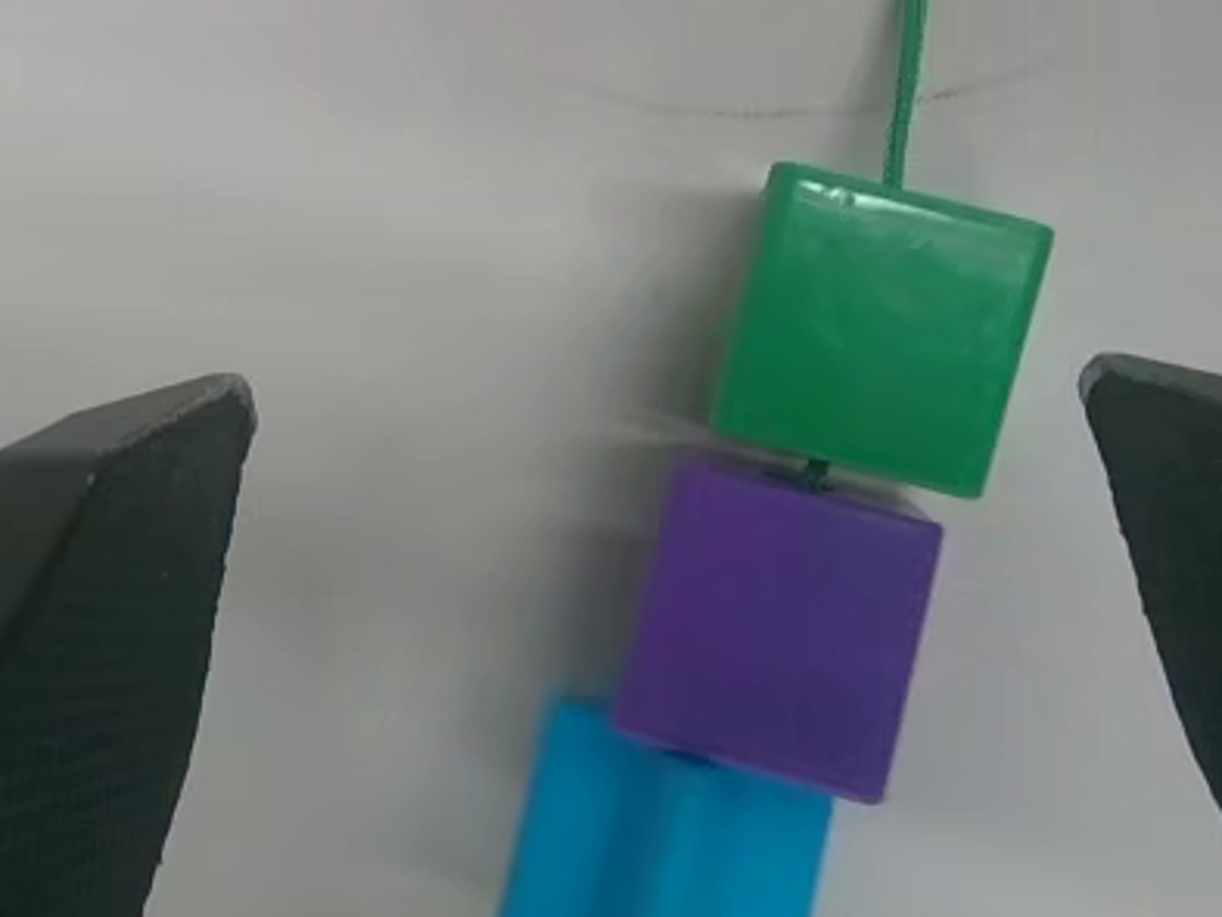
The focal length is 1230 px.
The blue star-edged block has a depth from the camera of 13.0 cm.
The width of the purple cube located at (782, 623) is 2.8 cm.
The real-world distance between the glossy dark green cube located at (878, 324) and the purple cube located at (782, 623) is approximately 3.2 cm.
Looking through the camera, the glossy dark green cube located at (878, 324) is about 12.5 cm away.
